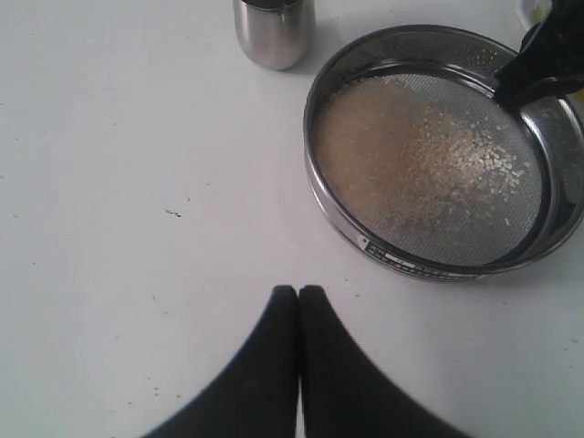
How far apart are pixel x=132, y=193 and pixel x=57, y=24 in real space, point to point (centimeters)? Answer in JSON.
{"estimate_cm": 23}
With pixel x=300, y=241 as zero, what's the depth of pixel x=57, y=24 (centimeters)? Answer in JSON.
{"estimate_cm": 12}
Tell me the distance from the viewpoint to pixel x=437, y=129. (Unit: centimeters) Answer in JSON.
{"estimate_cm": 39}
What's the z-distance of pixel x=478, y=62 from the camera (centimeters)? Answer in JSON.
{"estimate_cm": 38}
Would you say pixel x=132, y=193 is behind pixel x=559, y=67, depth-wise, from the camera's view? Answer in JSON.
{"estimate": true}
